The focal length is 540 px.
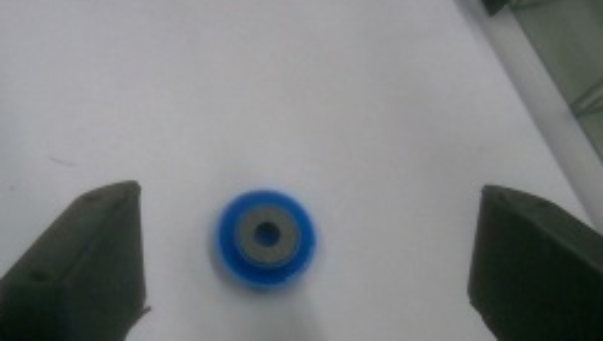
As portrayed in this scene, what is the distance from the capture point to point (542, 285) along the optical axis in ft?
0.272

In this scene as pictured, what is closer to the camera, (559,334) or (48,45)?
(559,334)

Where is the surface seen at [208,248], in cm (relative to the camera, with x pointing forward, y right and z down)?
(15.7, -2.7, 2.3)

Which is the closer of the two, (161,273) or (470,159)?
(161,273)

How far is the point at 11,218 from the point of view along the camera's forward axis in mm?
149

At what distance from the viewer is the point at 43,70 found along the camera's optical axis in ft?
0.554

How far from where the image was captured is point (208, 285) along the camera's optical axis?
0.153 meters

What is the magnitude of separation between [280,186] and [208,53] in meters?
0.054

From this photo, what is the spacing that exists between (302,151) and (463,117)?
6.0 cm

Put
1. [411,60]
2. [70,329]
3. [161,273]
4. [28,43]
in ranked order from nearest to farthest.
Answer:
[70,329] < [161,273] < [28,43] < [411,60]

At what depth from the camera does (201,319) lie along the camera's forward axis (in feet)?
0.487

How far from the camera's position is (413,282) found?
165 mm

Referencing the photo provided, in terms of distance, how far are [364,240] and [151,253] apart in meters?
0.064

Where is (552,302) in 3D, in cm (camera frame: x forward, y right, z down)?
(8.0, 3.6, 1.9)

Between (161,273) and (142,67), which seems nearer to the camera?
(161,273)

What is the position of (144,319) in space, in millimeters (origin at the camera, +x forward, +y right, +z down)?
(145, -44, 42)

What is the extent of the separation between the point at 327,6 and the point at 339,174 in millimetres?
67

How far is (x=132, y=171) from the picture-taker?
6.35 inches

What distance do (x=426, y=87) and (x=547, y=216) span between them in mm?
113

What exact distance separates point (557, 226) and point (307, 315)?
0.087m

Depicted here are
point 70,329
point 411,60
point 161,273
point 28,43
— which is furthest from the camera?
point 411,60

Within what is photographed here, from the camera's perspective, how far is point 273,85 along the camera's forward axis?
0.183 m

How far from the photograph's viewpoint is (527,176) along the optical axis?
0.188 metres
